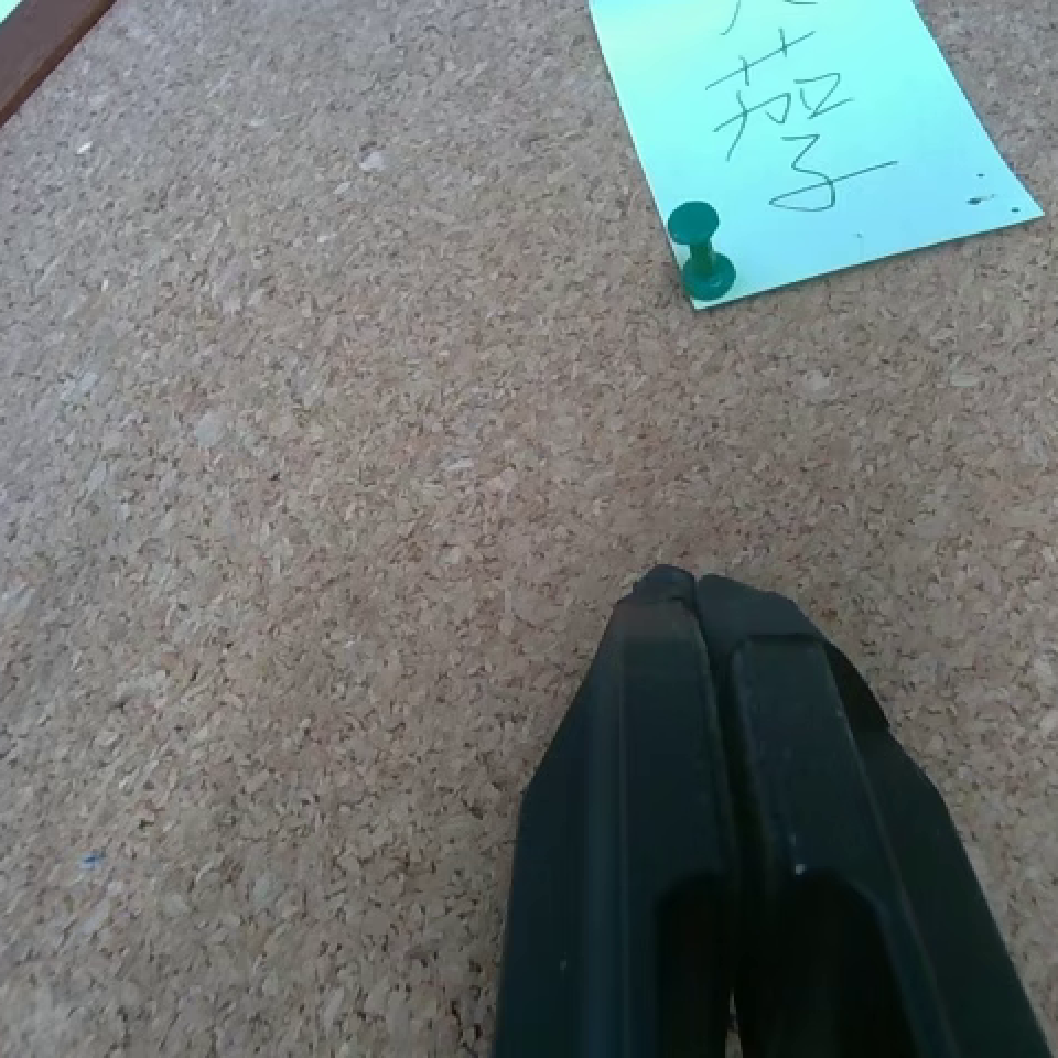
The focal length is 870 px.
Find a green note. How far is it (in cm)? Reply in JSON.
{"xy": [818, 120], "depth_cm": 13.5}
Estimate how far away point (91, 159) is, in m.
0.156
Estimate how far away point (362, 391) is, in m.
0.126
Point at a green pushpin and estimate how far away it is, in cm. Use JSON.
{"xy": [710, 274], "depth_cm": 12.2}
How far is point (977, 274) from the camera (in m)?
0.120
